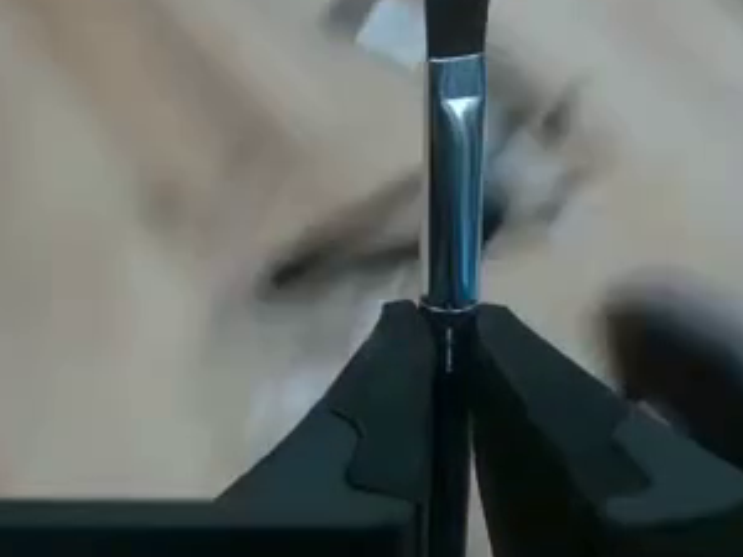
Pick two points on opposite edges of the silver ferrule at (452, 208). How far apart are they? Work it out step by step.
Real size ≈ 3.2 cm
Edge pixels: (450, 310), (456, 58)
Apparent size = √((456 − 450)² + (310 − 58)²) = 252 px
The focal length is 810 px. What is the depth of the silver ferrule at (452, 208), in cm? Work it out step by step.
Depth = focal length × real size / apparent size = 810 × 3.2 / 252 = 10.3 cm
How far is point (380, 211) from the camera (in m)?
0.33
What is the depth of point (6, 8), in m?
0.35
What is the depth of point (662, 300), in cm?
33.4
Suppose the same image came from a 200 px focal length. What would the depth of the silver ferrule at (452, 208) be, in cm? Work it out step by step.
Depth = focal length × real size / apparent size = 200 × 3.2 / 252 = 2.5 cm
